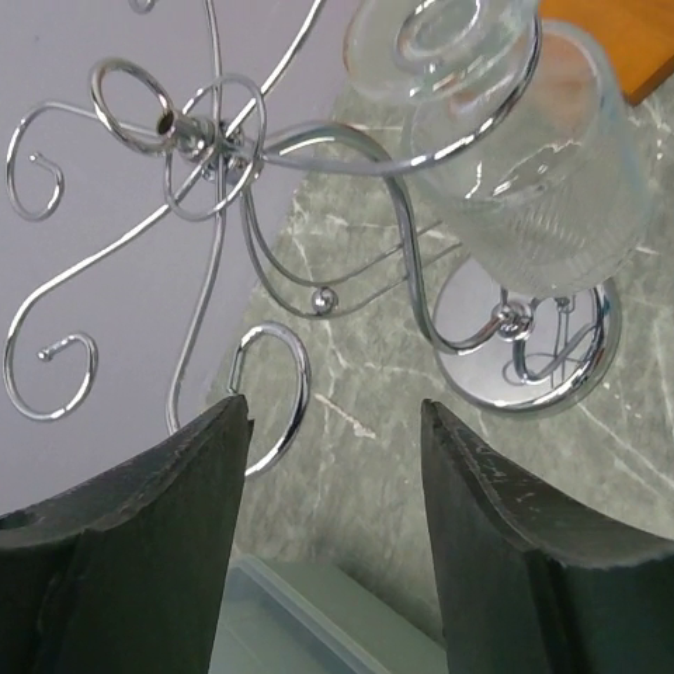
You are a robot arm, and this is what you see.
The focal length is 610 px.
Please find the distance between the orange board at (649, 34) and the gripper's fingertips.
44.3cm.
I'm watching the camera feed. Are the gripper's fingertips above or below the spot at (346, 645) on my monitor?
Above.
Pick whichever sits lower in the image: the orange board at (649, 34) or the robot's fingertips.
The robot's fingertips.
